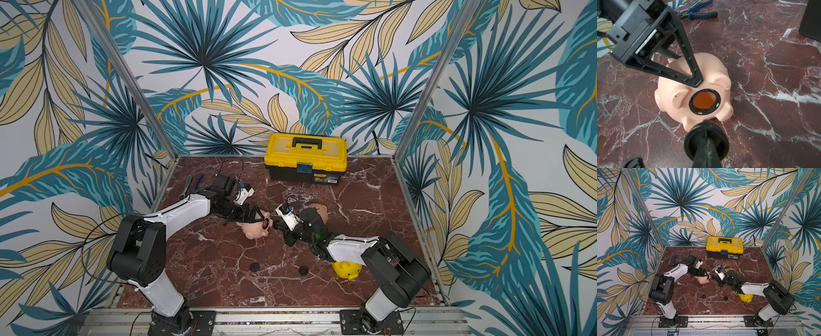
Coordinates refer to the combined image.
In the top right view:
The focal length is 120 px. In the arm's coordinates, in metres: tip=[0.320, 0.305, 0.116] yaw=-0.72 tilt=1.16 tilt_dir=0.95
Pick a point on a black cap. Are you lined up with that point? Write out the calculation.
Black cap: at (691, 146)
Spot straight below the gripper: (721, 160)
Error right in the image ≈ -0.011 m
Error up in the image ≈ -0.001 m
Image right, in the arm's axes = (cos(yaw), sin(yaw)) = (cos(-0.72), sin(-0.72)) = (0.752, -0.659)
Image up, in the arm's axes = (-sin(yaw), cos(yaw)) = (0.659, 0.752)
Move = error right × image right + error up × image up = -0.011 × (0.752, -0.659) + (-0.001) × (0.659, 0.752) = (-0.009, 0.006) m
Goal = tip + move = (0.320, 0.305) + (-0.009, 0.006) = (0.311, 0.311) m
Length of the move = √((-0.009)² + 0.006²) = 0.011 m
Lined up (within 0.02 m)? 0.011 < 0.02, so yes
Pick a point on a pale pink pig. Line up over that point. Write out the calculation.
Pale pink pig: at (709, 69)
Spot straight below the gripper: (721, 160)
Error right in the image ≈ 0.003 m
Error up in the image ≈ 0.081 m
Image right, in the arm's axes = (cos(yaw), sin(yaw)) = (cos(-0.72), sin(-0.72)) = (0.752, -0.659)
Image up, in the arm's axes = (-sin(yaw), cos(yaw)) = (0.659, 0.752)
Move = error right × image right + error up × image up = 0.003 × (0.752, -0.659) + 0.081 × (0.659, 0.752) = (0.056, 0.059) m
Goal = tip + move = (0.320, 0.305) + (0.056, 0.059) = (0.376, 0.364) m
Length of the move = √(0.056² + 0.059²) = 0.081 m
Lined up already (within 0.02 m)? 0.081 ≥ 0.02, so no
